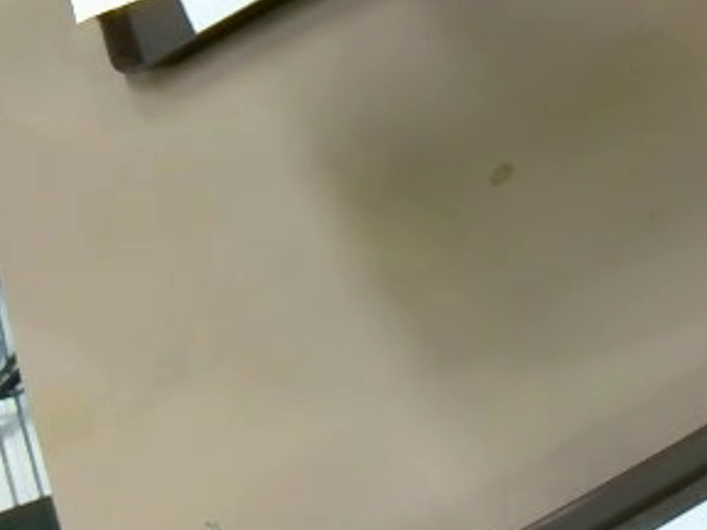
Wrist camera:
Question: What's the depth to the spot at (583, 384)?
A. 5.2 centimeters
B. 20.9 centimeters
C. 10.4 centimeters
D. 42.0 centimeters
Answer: D

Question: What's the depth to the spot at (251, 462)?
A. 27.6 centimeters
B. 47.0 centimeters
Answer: B

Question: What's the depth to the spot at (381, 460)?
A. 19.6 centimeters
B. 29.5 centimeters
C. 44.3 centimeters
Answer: C

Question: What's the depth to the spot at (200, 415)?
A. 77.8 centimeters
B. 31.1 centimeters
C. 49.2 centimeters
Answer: C

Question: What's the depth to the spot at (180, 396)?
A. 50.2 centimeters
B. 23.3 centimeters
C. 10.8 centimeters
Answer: A

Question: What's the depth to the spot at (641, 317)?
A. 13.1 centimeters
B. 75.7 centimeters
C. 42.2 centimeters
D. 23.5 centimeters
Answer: C

